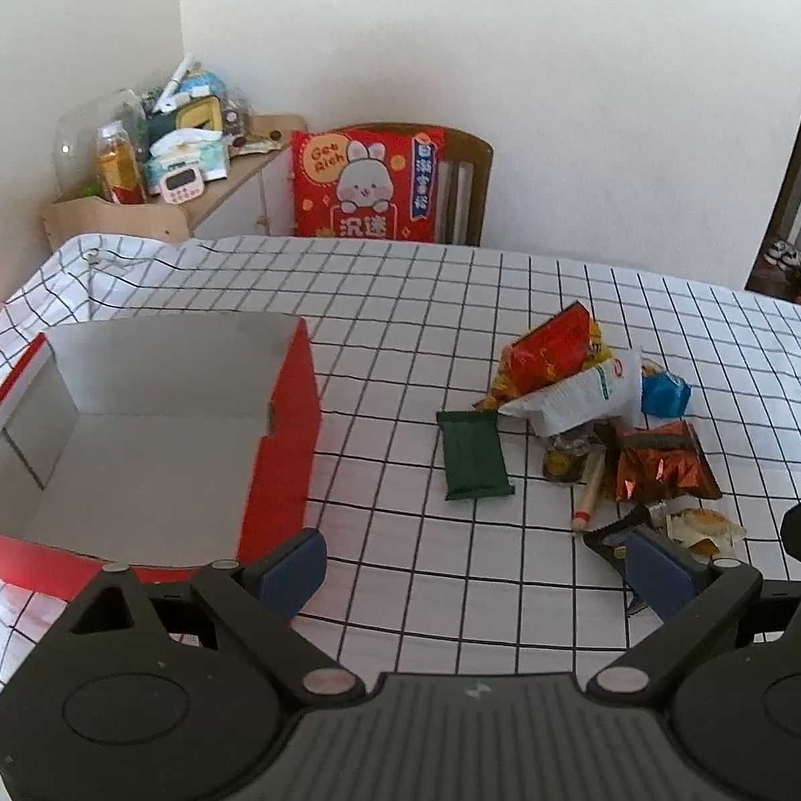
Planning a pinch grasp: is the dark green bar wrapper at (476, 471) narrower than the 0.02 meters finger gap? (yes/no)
no
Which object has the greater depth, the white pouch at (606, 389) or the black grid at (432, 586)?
the white pouch
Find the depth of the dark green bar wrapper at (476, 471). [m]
around 0.392 meters
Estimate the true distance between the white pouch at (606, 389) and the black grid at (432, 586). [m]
around 0.213 meters
